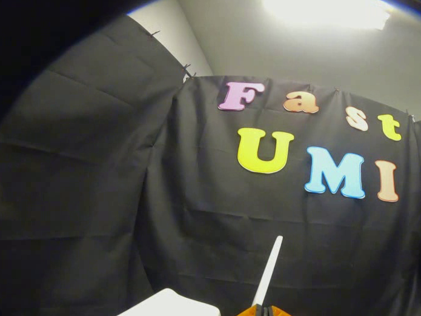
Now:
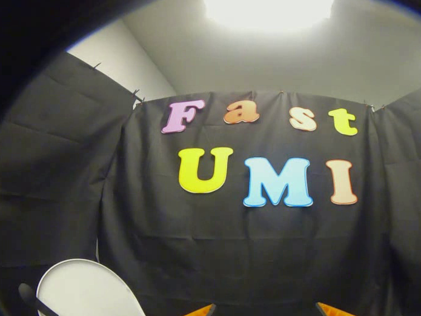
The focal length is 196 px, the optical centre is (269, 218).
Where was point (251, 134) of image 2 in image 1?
[311, 125]
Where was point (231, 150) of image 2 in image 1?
[291, 136]
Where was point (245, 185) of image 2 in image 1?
[306, 171]
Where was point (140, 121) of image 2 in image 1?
[194, 94]
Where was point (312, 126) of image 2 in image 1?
[364, 126]
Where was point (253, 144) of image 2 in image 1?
[313, 134]
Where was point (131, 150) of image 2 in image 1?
[185, 120]
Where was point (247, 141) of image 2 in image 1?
[307, 130]
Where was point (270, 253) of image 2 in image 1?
[323, 238]
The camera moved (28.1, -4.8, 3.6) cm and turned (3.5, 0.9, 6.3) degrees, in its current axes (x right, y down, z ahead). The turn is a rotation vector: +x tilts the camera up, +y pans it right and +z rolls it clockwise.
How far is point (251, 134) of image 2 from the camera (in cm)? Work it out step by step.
Match in image 1: (311, 125)
Lens distortion: too large to triangulate
Depth ≈ 104.2 cm
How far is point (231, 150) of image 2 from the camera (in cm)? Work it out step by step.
Match in image 1: (291, 136)
Lens distortion: too large to triangulate
Depth ≈ 100.3 cm
